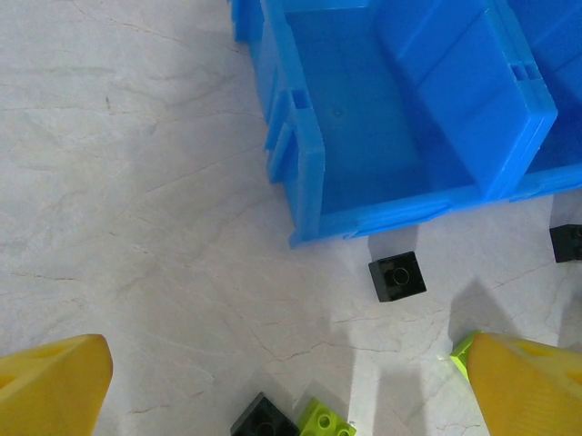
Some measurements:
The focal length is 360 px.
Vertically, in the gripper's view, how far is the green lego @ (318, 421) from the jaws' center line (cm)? down by 15.0
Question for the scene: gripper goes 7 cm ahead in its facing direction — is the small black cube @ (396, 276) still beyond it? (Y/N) Y
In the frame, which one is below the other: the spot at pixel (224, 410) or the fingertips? the spot at pixel (224, 410)
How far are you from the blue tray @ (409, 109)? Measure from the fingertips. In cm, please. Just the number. 28.4
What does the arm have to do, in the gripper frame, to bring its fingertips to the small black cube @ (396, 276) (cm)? right by 8.3 / down by 8.4 / forward by 15.4
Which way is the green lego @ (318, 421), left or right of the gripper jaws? right
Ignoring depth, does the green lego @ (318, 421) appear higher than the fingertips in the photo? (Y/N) N
